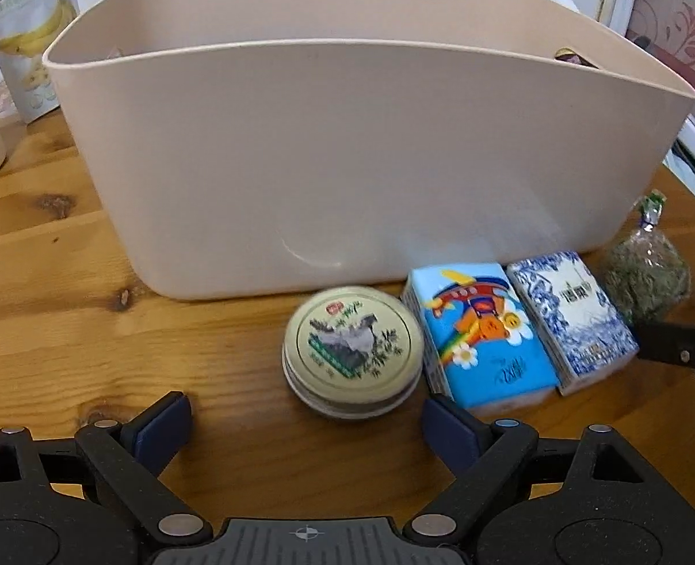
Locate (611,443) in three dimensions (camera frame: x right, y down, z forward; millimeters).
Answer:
(63, 36, 82)

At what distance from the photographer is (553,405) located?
0.548ft

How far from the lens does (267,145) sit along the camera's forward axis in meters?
0.119

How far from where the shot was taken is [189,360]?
0.168m

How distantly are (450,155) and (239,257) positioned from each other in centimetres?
8.5

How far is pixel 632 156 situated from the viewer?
158 millimetres

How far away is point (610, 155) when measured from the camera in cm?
15.2

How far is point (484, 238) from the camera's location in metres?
0.177

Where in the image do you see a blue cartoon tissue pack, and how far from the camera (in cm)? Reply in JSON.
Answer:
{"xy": [478, 336], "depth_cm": 16.1}

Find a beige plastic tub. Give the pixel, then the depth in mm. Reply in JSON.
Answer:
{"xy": [367, 162], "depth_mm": 131}

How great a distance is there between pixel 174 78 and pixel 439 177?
9.0 centimetres

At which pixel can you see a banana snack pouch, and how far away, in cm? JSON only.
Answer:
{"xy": [30, 35], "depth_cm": 26.6}

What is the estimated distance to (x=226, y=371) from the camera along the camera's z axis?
6.54 inches

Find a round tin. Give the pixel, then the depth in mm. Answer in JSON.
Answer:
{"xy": [354, 350], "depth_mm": 154}

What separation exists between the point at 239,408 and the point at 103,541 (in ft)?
0.356

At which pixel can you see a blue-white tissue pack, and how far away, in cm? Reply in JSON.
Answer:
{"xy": [571, 318], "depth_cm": 17.2}

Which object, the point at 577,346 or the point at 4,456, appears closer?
the point at 4,456

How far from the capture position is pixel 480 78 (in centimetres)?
11.1

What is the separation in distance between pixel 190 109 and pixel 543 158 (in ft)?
0.403

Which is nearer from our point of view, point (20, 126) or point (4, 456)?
point (4, 456)

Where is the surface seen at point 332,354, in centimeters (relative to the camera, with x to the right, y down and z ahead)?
(-0.5, 2.6, 15.2)

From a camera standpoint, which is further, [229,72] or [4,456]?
[229,72]
